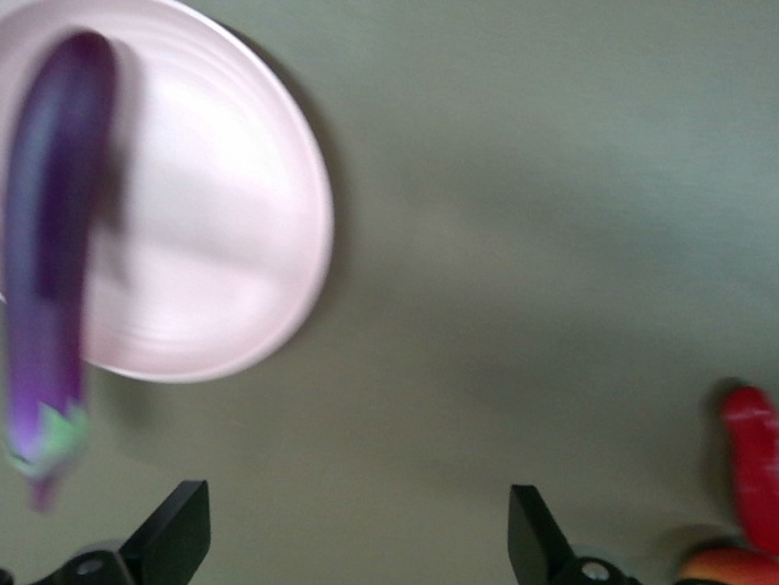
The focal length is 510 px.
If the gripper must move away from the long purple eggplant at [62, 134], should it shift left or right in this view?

right

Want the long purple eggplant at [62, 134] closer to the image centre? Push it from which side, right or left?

left

